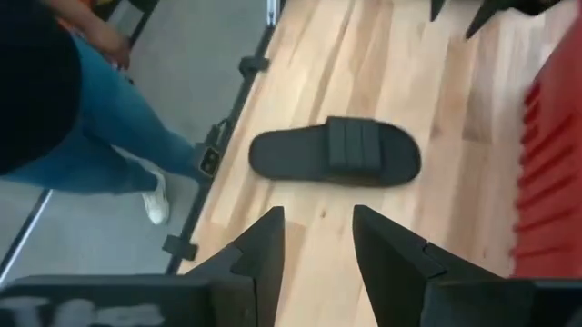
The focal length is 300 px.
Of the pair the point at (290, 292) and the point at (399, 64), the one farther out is the point at (399, 64).
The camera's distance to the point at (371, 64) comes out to 523 mm.
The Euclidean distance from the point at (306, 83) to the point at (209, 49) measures 1446 mm.
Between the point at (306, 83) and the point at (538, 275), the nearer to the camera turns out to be the point at (538, 275).
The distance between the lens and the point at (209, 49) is 1772 mm.
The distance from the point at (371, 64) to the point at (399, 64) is 48 mm.
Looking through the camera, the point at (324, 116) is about 505 mm away.
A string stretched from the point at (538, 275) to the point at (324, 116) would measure 346 mm.
